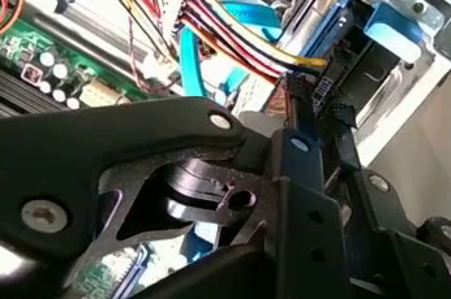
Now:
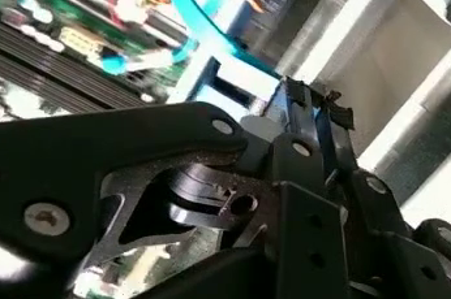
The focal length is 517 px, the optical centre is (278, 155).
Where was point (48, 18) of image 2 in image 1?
[67, 74]
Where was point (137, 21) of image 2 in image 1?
[159, 78]
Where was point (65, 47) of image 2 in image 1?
[82, 104]
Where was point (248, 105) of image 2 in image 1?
hidden
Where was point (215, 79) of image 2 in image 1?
hidden
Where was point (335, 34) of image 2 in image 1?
[388, 128]
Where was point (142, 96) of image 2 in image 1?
hidden
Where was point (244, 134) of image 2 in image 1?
on the gripper
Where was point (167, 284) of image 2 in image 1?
on the gripper
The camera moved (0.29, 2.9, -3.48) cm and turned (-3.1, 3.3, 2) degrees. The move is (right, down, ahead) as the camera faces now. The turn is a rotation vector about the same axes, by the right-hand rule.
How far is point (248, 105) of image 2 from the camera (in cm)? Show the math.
In image 1: hidden, so can't triangulate
Depth ~ 21.6 cm
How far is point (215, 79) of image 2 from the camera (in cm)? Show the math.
In image 1: hidden, so can't triangulate
Depth ~ 21.2 cm
